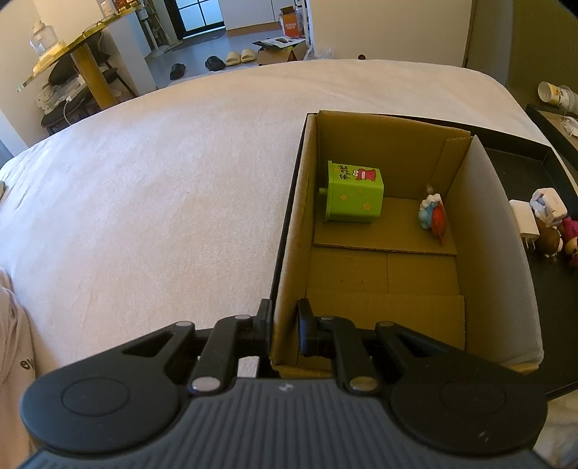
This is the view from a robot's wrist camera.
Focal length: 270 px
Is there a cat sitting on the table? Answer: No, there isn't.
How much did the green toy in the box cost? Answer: The photo doesn't show what the green toy cost, so I can't tell.
In terms of distance to the camera, which is greater: the spot at pixel (111, 333) or the spot at pixel (469, 302)? Reply in plain English. Answer: Farther: the spot at pixel (111, 333)
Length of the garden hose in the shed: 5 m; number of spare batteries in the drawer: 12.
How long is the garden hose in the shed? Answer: The garden hose in the shed is 5 m long.
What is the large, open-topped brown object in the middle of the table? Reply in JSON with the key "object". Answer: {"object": "cardboard box"}
